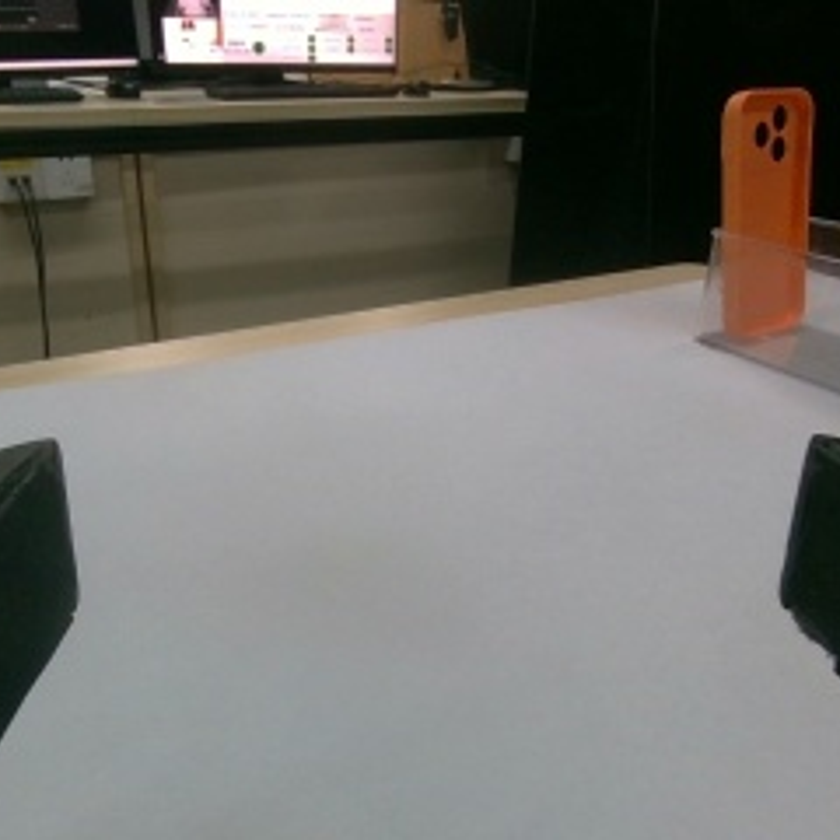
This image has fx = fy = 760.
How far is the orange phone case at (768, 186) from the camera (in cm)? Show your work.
Physical span ≈ 14.7 cm
Edges: (768, 89), (768, 334)
Span in pixels = 334 − 89 = 245 px
Distance = focal length × physical span ÷ span in pixels = 760 × 14.7 ÷ 245 = 45.6 cm
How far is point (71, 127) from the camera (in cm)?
133.0
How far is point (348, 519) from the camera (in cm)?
31.1
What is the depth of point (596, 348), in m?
0.492
